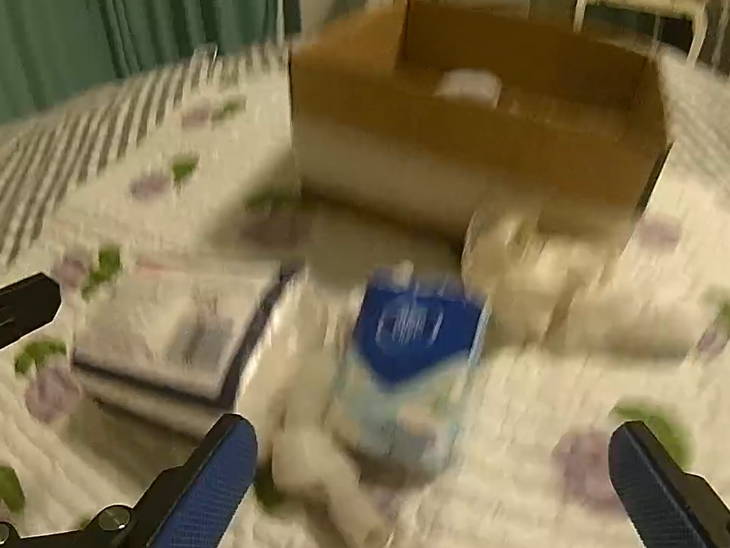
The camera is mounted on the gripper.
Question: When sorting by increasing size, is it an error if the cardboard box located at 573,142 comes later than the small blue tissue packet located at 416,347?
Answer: no

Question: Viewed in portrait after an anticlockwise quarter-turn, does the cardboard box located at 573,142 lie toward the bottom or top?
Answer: top

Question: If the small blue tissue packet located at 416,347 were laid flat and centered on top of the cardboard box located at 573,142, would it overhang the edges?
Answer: no

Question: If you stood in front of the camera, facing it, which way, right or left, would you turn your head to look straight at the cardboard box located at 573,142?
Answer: left

